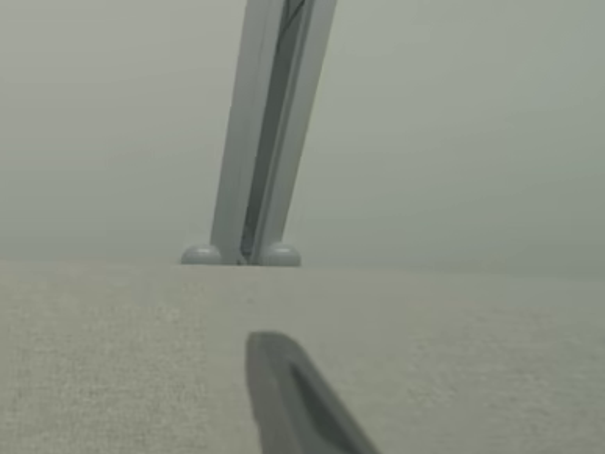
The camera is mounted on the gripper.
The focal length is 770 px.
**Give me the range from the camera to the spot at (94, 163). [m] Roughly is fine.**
0.67

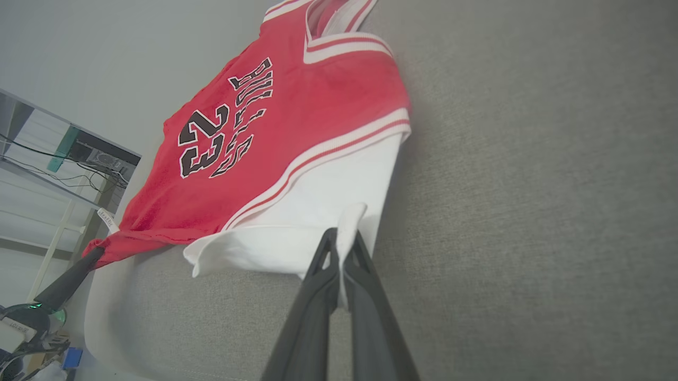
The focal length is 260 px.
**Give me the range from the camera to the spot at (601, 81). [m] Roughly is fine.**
0.10

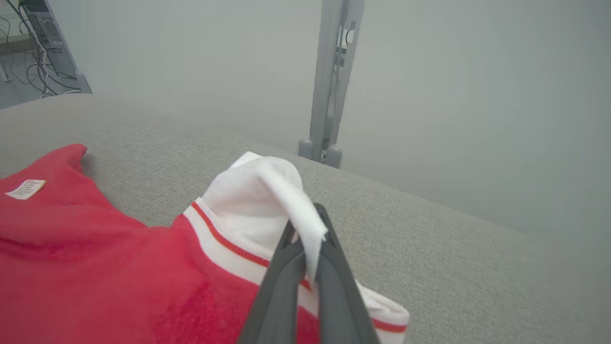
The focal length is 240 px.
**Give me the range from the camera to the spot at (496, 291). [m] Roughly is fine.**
0.20

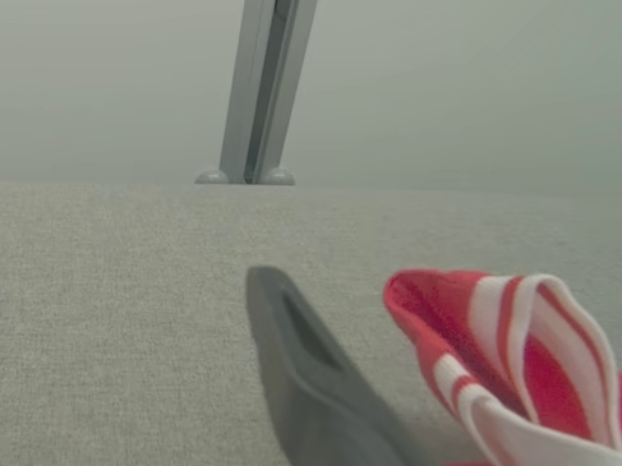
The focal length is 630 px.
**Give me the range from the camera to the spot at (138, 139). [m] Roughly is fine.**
0.67

